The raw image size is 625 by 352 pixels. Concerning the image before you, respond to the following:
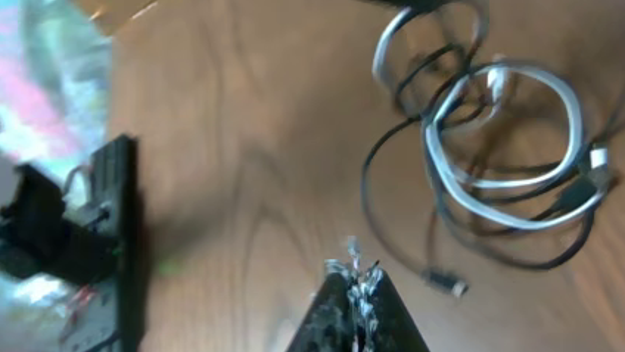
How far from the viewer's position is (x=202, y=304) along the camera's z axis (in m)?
0.484

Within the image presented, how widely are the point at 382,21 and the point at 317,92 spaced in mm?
116

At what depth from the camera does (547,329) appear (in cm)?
31.7

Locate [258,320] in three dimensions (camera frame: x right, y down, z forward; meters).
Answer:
(-0.047, 0.129, 0.441)

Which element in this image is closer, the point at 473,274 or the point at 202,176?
the point at 473,274

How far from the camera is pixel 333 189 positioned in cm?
46.9

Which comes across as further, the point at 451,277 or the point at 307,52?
the point at 307,52

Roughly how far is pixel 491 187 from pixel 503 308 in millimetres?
97

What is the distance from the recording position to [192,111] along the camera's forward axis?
662 mm

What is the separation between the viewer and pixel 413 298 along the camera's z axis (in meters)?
0.376

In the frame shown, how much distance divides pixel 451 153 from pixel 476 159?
0.93 inches

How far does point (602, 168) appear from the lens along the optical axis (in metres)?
0.341

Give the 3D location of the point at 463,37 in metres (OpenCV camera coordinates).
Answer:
(0.157, -0.144, 0.478)

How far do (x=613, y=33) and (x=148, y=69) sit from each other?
2.186 feet

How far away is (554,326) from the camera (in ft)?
1.035

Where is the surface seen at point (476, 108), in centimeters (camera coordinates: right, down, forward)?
(15.2, -6.3, 42.9)

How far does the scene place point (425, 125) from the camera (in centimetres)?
44.4

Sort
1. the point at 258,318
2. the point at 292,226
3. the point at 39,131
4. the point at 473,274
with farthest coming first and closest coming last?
the point at 39,131 → the point at 292,226 → the point at 258,318 → the point at 473,274

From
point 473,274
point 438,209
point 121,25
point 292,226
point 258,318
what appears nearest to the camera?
point 473,274

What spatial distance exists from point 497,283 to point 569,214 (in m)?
0.074

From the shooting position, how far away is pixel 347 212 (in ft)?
1.468

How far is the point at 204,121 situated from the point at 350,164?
24.9 cm

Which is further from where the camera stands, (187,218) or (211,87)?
(211,87)
